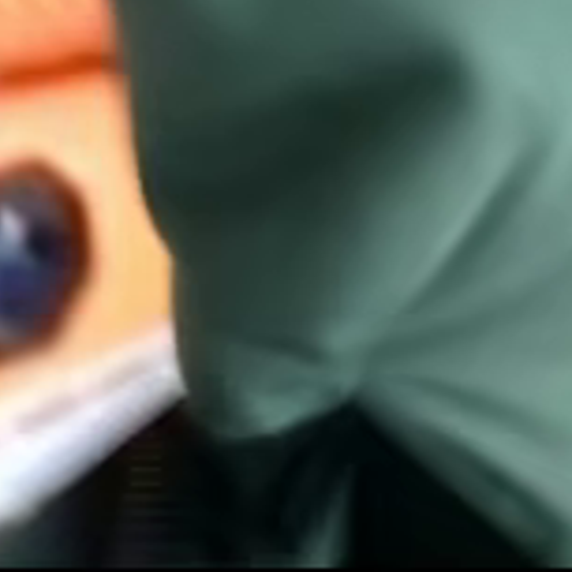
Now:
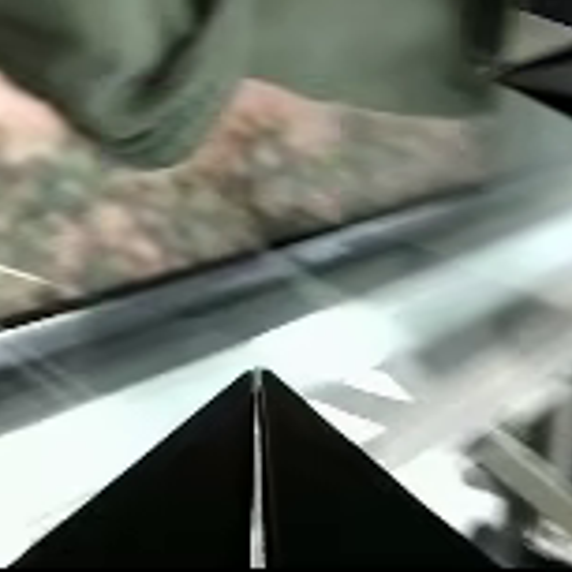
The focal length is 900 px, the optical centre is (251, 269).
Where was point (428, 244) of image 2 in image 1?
out of view
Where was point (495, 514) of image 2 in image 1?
out of view
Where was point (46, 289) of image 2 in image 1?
out of view
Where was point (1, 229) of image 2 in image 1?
out of view
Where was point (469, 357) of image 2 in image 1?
out of view
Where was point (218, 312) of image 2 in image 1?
out of view
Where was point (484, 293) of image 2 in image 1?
out of view
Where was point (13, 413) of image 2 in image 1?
out of view
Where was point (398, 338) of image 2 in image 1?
out of view
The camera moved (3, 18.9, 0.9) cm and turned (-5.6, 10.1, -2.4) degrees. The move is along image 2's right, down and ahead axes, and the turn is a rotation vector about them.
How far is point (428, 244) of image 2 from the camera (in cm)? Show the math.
Match in image 1: out of view, so can't triangulate
Depth ≈ 45.6 cm
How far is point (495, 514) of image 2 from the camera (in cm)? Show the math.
Match in image 1: out of view, so can't triangulate
Depth ≈ 59.8 cm
